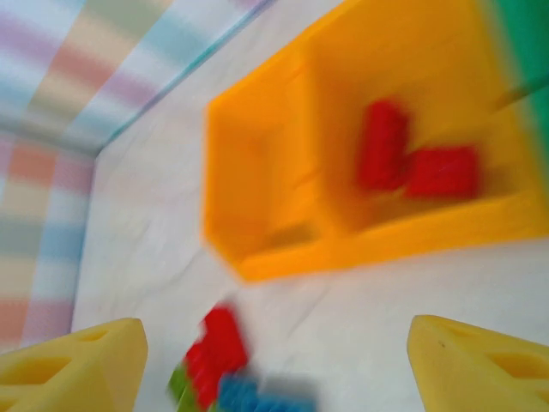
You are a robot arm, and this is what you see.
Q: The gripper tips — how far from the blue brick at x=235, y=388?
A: around 26.0 centimetres
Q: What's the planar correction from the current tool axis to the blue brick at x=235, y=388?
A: left by 3.5 centimetres, down by 21.8 centimetres
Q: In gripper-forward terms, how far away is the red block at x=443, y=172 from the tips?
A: around 13.9 centimetres
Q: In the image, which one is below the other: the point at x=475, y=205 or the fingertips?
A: the fingertips
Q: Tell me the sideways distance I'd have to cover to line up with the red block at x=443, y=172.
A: right by 11.0 centimetres
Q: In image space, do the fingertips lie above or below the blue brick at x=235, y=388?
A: above
